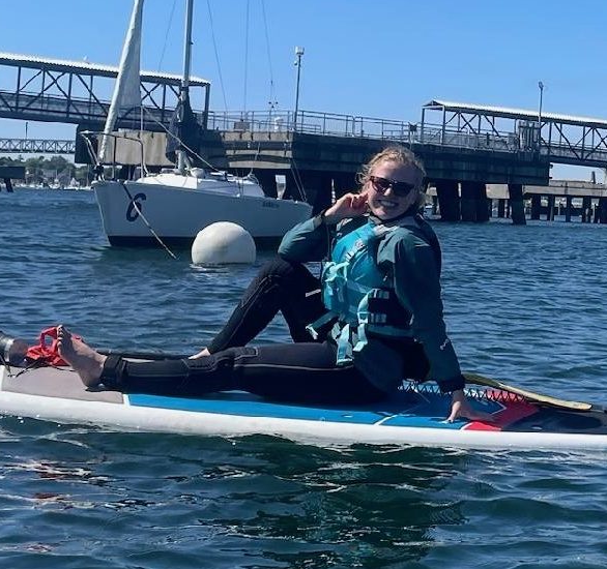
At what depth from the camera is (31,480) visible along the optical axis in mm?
6044

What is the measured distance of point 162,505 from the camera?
18.7 feet

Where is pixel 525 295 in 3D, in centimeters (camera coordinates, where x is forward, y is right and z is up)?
(1790, 348, -17)

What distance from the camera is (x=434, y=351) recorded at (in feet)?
20.5

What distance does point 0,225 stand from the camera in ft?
121

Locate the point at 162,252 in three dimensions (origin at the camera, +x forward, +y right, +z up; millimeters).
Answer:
(24985, -3073, 687)

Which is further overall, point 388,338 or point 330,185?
point 330,185

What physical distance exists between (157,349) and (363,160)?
121ft

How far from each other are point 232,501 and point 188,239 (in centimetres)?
2007

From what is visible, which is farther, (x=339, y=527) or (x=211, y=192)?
(x=211, y=192)

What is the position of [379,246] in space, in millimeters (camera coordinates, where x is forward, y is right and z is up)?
(6285, 418, 207)

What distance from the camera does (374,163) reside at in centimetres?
646

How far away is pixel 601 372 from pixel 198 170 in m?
17.2

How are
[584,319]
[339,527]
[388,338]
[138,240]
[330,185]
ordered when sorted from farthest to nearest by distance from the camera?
[330,185] → [138,240] → [584,319] → [388,338] → [339,527]

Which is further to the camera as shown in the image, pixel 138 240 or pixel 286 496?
pixel 138 240

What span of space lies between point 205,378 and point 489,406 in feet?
5.84

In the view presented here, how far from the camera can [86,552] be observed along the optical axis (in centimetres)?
499

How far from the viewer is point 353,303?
6471 mm

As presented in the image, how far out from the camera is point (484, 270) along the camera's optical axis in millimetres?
23379

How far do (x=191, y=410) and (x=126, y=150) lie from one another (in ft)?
151

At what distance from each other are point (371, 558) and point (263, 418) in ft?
6.09

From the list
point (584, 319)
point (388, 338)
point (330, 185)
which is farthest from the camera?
point (330, 185)

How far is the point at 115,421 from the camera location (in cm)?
695
